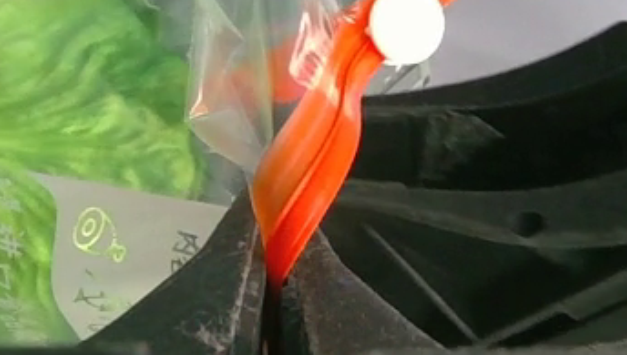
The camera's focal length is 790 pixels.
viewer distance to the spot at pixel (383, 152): 26 centimeters
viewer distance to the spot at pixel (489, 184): 26 centimeters
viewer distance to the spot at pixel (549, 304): 21 centimeters
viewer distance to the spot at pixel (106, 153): 25 centimeters
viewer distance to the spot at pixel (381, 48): 15 centimeters
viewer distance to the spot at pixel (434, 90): 26 centimeters
